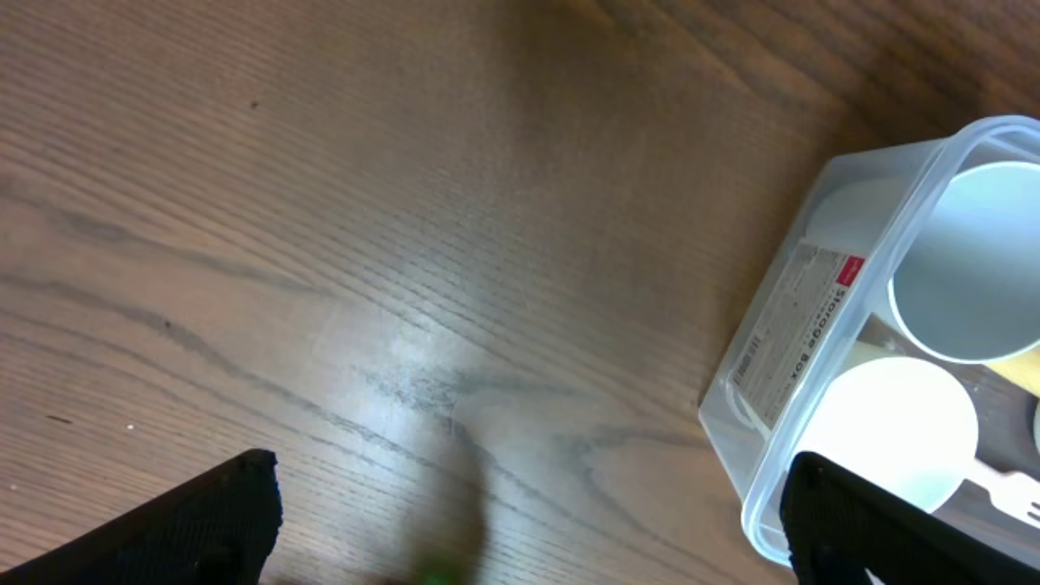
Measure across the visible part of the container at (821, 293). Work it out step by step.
True span ≈ 16.2 cm
Opposite edges: (741, 520), (944, 138)
Apparent span = √((944 − 741)² + (520 − 138)²) = 433 px
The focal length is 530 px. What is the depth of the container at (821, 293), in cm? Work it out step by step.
Depth = focal length × true span / apparent span = 530 × 16.2 / 433 = 19.8 cm
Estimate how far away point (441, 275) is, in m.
0.283
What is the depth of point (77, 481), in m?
0.311
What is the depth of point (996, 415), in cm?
30.4
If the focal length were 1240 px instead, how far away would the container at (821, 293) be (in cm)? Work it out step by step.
Depth = focal length × true span / apparent span = 1240 × 16.2 / 433 = 46.4 cm
